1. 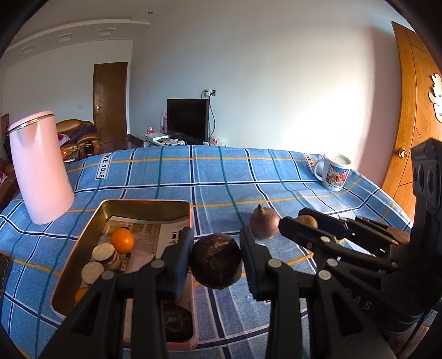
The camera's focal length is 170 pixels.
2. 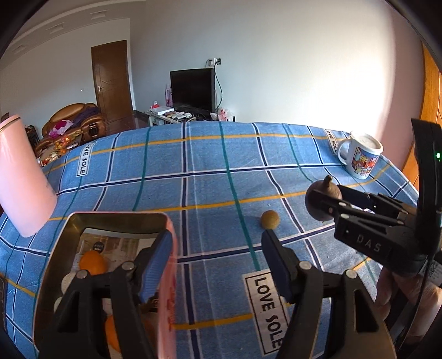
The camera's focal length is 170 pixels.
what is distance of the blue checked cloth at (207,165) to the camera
Estimated at 306mm.
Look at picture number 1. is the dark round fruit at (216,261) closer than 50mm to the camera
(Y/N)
N.
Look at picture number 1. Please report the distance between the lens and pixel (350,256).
It's about 73mm away.
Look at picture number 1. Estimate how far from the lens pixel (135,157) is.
Close to 391mm.
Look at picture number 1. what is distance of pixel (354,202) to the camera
Estimated at 363mm.
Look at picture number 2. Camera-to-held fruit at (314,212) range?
The depth is 161mm.
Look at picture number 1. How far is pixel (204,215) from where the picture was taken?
291mm.
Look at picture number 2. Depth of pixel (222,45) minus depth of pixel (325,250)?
About 972mm further away.
